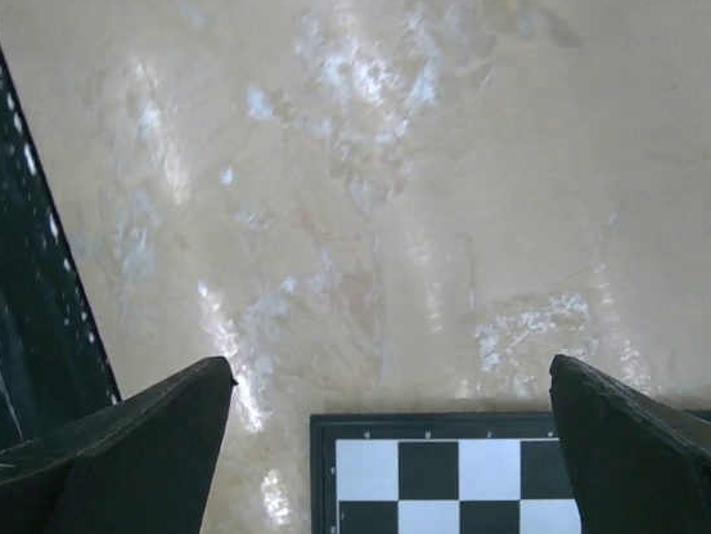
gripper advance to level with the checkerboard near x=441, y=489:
0.06m
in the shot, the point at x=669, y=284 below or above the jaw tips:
above
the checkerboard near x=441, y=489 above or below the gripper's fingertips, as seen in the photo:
below
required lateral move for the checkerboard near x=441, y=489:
right
